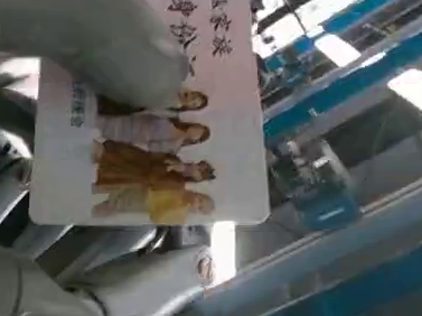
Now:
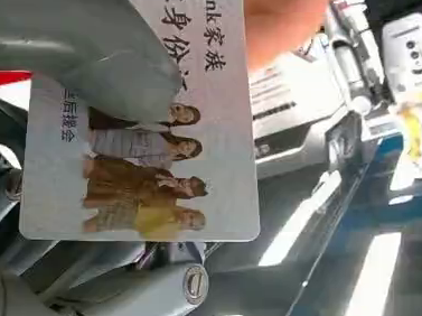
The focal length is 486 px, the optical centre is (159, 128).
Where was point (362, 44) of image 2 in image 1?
hidden
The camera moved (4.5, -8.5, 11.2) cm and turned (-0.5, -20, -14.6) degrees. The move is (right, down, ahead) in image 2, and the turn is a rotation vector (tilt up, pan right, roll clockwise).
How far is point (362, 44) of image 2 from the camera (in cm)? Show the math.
Same point in image 1: hidden, so can't triangulate
Depth by eye ~ 216.9 cm
